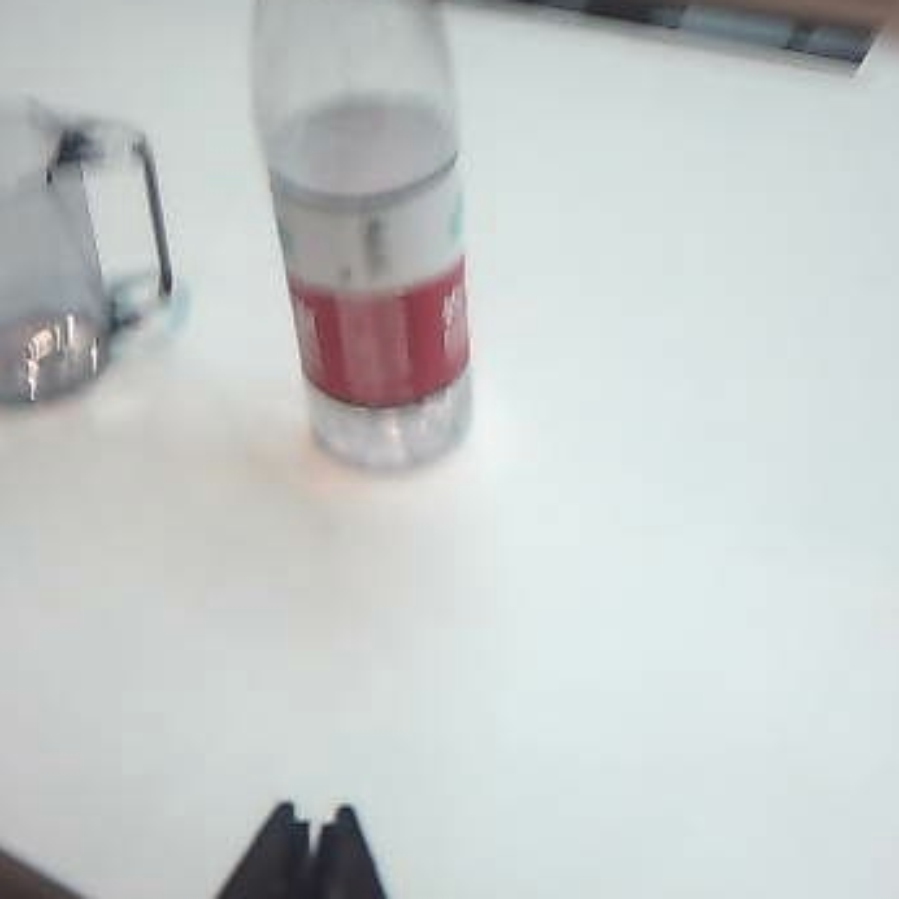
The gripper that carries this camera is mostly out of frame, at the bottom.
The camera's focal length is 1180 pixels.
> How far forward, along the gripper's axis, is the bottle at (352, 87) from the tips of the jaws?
27.1 cm
